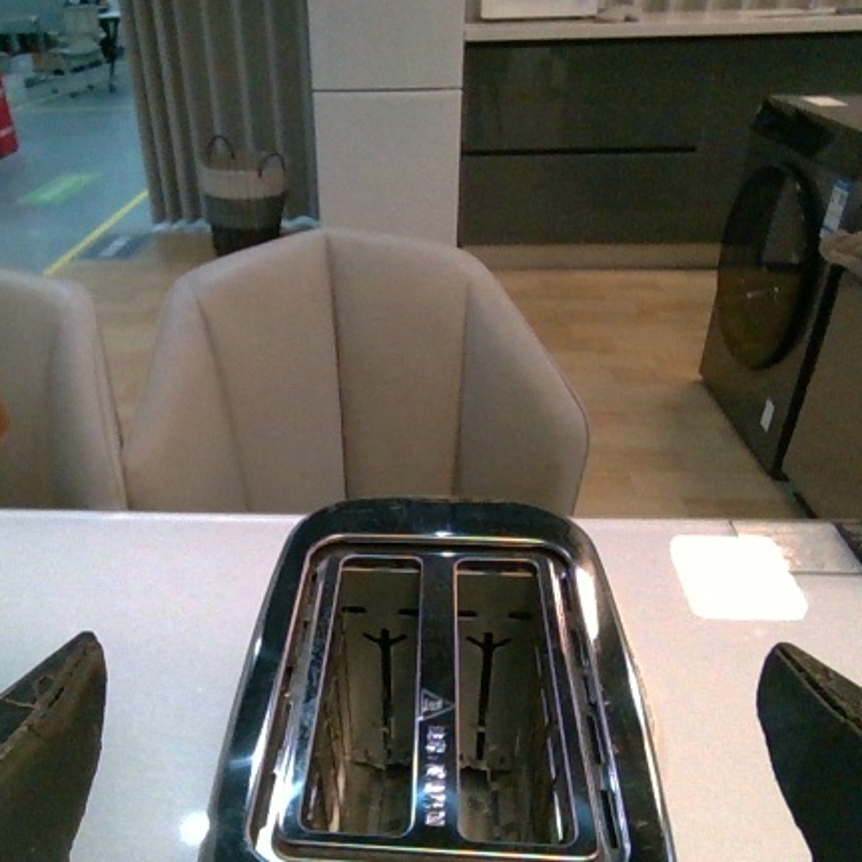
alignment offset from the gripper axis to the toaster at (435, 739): right by 1.7 cm; down by 15.1 cm
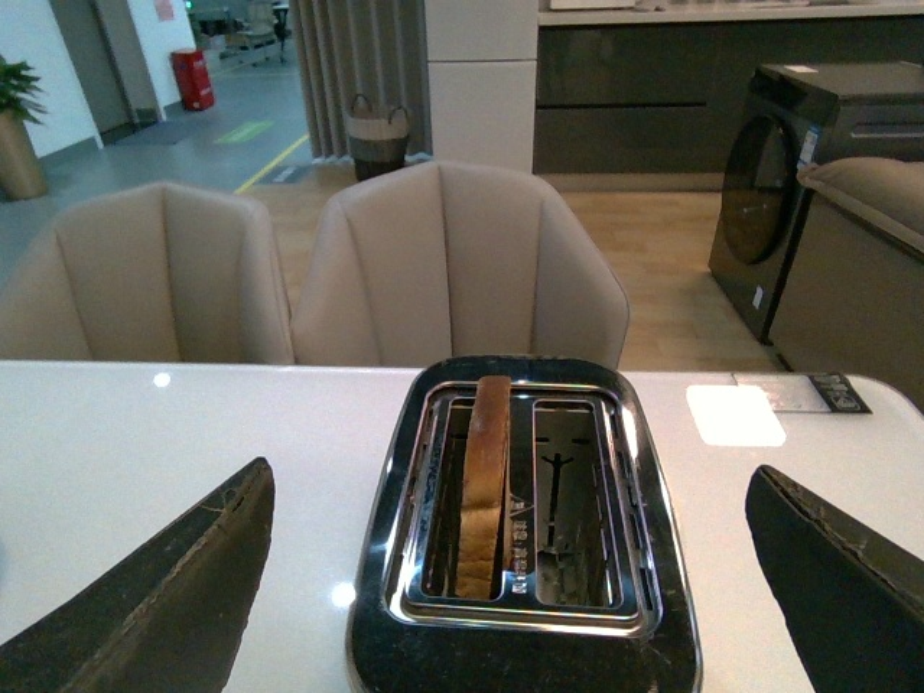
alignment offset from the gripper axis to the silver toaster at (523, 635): right by 1.7 cm; down by 15.1 cm
